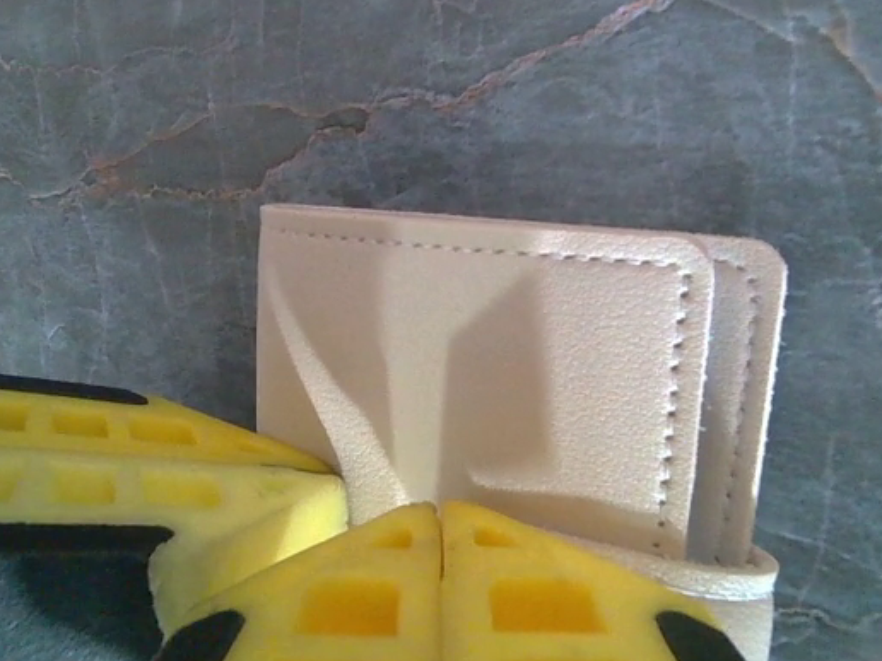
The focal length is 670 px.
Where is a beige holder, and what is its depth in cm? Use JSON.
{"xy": [568, 378], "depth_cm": 8.5}
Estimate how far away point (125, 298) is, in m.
0.148
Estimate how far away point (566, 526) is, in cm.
8.8
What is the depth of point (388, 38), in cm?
11.4
